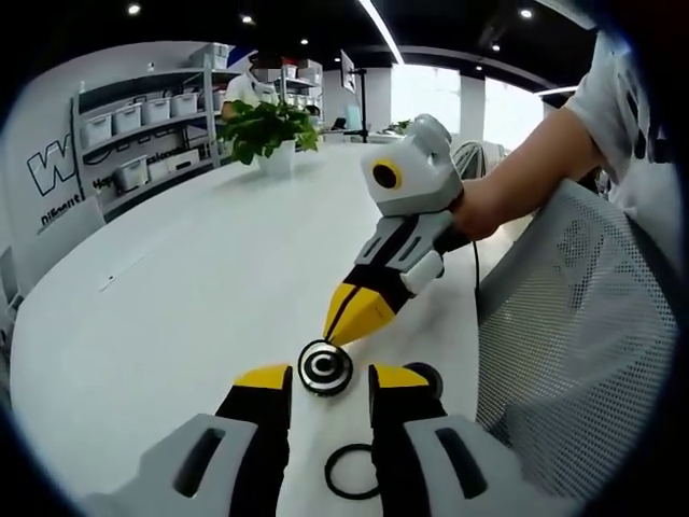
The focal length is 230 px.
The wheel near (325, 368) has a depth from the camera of 16.5 cm.
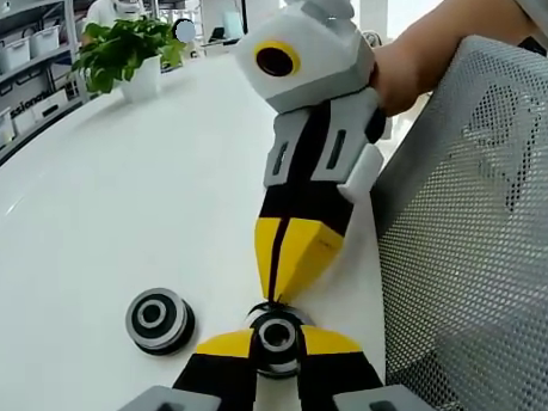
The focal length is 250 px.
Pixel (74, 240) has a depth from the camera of 20.8 cm.
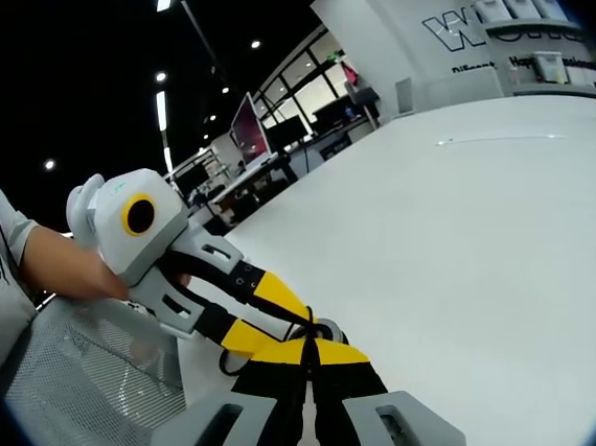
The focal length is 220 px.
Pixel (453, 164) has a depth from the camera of 26.9 cm.
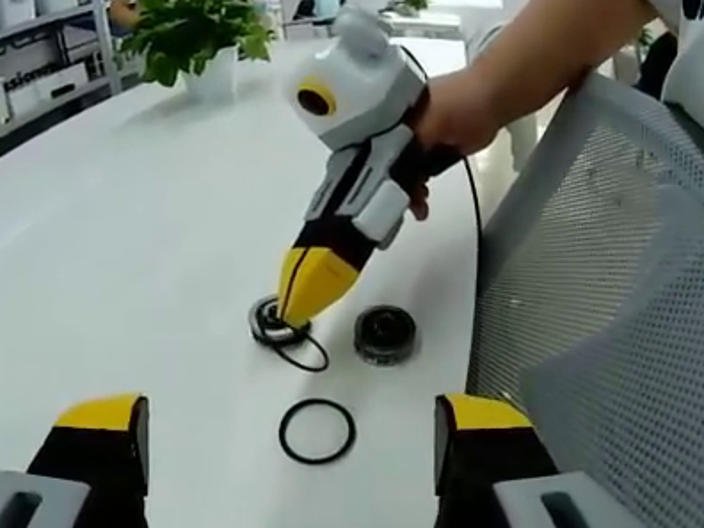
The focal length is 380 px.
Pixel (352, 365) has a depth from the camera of 25.2 cm.
